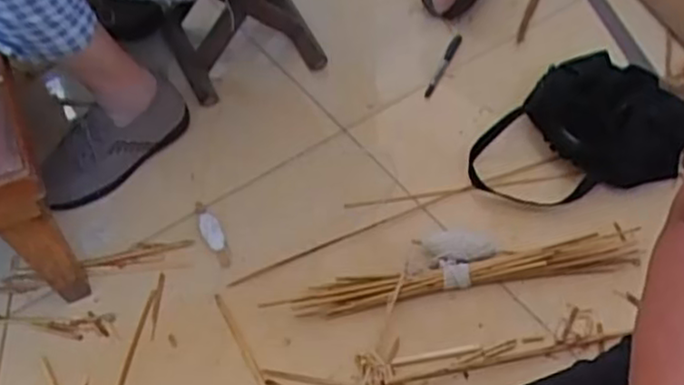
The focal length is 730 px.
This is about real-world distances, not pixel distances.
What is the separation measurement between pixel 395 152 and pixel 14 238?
19.59 inches

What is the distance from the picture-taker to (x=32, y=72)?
1105 mm

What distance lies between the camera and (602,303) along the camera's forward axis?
2.762ft

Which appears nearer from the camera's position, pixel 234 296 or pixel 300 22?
pixel 234 296

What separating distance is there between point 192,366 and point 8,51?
405 millimetres

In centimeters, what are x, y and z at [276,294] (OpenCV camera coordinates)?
(-7.6, 11.9, 84.5)

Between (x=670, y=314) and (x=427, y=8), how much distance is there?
98.4cm

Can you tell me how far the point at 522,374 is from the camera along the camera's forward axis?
797 mm

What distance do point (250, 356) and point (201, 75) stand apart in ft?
1.507

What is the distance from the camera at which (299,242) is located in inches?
35.53

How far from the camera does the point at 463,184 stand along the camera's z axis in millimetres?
969

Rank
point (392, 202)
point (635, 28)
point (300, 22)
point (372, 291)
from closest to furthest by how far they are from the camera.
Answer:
point (372, 291)
point (392, 202)
point (300, 22)
point (635, 28)

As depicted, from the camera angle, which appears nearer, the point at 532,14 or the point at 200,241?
the point at 200,241

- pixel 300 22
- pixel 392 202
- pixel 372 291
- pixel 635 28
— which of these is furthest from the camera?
pixel 635 28

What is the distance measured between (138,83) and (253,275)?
0.974ft

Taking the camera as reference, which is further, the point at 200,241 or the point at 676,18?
the point at 676,18

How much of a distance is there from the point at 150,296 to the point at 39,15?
0.339 metres

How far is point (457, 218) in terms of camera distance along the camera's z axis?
924 millimetres

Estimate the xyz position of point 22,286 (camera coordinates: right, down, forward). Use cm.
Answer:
(-39.3, 11.5, 89.2)

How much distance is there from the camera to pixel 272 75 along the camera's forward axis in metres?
1.117

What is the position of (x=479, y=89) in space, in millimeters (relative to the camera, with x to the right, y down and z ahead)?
(205, -154, 1085)

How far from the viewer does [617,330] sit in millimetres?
812

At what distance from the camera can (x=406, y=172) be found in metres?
0.981
